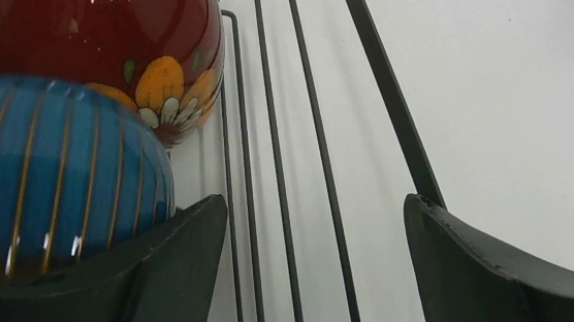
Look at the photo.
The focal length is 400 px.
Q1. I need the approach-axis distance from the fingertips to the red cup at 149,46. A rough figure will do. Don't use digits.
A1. Two centimetres

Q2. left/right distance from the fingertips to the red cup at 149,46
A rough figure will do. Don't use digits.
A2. Five centimetres to the left

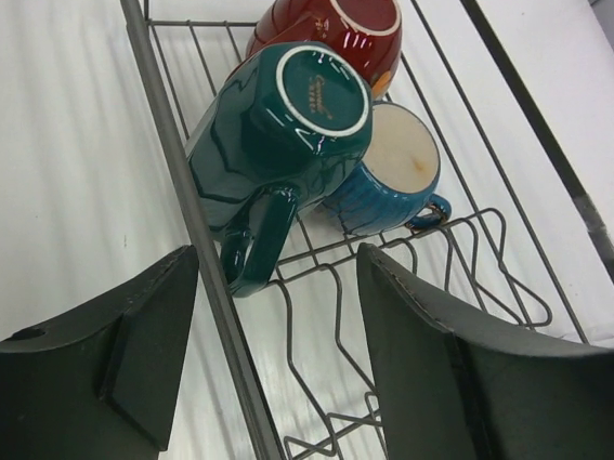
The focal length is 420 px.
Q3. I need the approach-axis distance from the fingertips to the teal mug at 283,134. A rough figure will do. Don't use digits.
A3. Five centimetres

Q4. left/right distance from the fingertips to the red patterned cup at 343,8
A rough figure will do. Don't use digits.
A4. Four centimetres to the right

